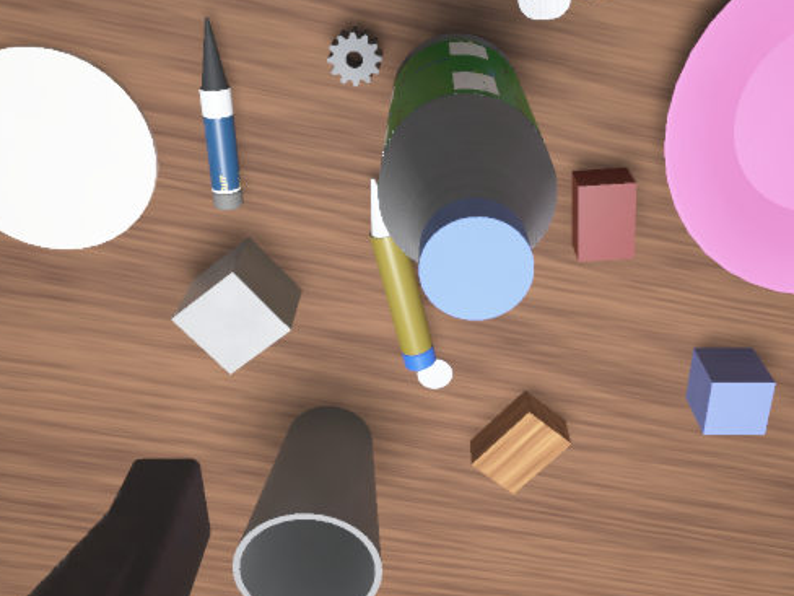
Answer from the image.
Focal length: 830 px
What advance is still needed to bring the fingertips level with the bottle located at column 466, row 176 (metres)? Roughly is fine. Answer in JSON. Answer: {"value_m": 0.15}
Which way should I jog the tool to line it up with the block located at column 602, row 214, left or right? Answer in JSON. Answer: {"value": "right"}
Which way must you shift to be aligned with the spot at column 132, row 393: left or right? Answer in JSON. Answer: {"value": "left"}
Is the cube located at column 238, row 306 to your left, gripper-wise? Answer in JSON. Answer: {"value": true}
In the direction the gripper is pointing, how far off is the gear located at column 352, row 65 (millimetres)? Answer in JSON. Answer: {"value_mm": 282}
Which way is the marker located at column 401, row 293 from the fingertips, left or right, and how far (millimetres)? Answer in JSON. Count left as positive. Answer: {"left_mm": 31}
